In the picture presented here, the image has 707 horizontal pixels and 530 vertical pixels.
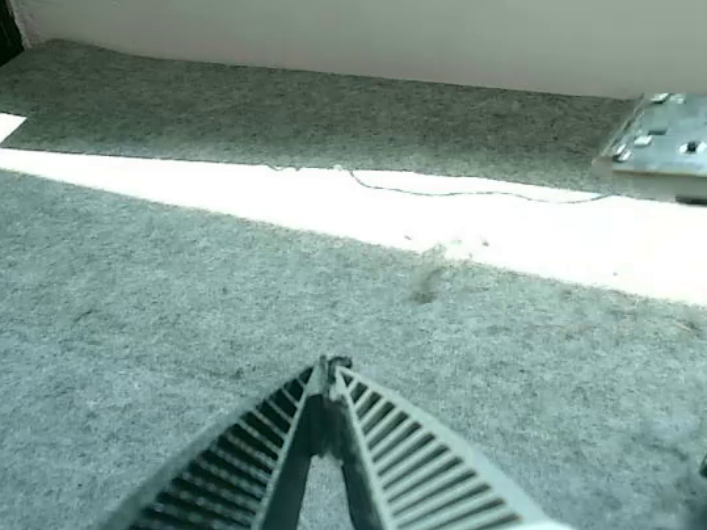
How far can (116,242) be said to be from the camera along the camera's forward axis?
0.330 metres

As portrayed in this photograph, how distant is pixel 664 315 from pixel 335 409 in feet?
0.676

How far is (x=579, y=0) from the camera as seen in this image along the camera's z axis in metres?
0.394

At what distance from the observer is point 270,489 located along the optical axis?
0.091 m

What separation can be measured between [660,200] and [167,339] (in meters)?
0.274

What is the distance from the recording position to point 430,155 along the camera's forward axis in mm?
379

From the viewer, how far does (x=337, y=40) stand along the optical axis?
46.5 centimetres

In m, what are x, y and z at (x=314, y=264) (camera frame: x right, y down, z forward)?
(-0.020, 0.000, 0.307)

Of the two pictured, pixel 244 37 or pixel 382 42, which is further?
pixel 244 37

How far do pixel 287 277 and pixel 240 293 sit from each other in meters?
0.025

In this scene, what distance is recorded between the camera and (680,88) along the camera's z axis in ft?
1.339

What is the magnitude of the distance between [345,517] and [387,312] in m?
0.100

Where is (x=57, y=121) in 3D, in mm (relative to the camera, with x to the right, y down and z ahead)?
(-217, -105, 441)

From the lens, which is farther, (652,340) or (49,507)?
(652,340)

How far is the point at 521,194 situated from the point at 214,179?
187 millimetres

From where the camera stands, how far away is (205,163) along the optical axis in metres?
0.387

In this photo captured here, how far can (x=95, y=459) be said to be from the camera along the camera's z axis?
0.752ft

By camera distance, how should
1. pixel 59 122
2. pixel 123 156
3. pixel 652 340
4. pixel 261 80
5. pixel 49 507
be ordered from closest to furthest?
1. pixel 49 507
2. pixel 652 340
3. pixel 123 156
4. pixel 59 122
5. pixel 261 80

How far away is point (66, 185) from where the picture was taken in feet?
1.234

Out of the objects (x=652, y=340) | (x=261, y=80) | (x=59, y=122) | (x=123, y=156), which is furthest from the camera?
(x=261, y=80)

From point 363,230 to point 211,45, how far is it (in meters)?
0.271

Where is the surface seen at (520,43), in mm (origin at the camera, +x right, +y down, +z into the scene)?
(118, -156, 424)

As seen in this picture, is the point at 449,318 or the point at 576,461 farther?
the point at 449,318
